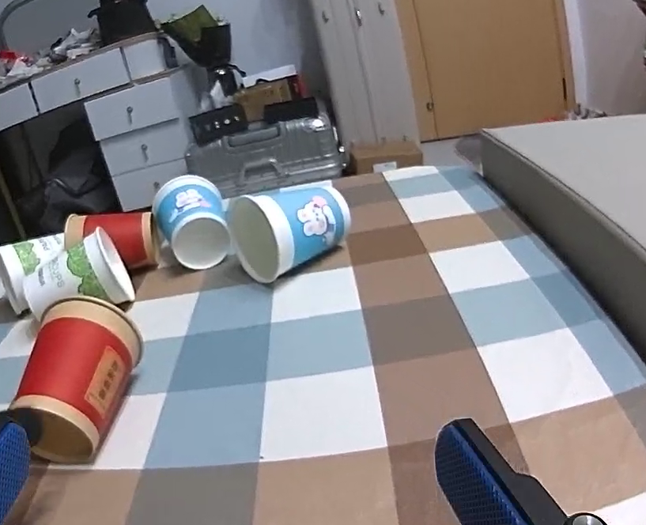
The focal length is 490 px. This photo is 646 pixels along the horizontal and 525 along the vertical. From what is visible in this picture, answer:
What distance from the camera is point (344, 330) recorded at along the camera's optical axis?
1.037 ft

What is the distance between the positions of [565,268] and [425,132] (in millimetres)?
1905

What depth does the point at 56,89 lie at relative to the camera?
4.962 feet

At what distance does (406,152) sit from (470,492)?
5.105 feet

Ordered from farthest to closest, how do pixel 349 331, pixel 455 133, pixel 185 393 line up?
pixel 455 133 > pixel 349 331 > pixel 185 393

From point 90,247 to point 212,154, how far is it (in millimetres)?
1147

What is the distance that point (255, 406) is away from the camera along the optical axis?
26.4 centimetres

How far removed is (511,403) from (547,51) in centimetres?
224.5

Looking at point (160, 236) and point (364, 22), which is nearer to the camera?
point (160, 236)

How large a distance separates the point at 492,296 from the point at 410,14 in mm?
1928

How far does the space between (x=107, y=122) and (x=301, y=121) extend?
0.731 metres

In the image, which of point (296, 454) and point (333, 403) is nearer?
point (296, 454)

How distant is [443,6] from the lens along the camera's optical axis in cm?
187.6

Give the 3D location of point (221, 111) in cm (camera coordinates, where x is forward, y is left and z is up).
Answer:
(140.9, 29.8, 46.2)

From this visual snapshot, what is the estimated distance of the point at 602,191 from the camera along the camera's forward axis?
31.7 centimetres

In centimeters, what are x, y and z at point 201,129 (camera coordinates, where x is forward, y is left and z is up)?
(141.0, 35.9, 40.8)

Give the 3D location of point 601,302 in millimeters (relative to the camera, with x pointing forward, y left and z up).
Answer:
(291, -190, -24)

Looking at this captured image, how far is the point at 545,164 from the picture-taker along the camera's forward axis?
37.9cm

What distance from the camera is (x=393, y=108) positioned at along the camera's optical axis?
1.620 m

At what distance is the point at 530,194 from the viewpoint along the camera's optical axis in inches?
15.72

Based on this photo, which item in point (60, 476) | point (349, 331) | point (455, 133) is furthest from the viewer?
point (455, 133)

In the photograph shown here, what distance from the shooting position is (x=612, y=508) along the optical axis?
0.164 metres

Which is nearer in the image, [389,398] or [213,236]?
[389,398]
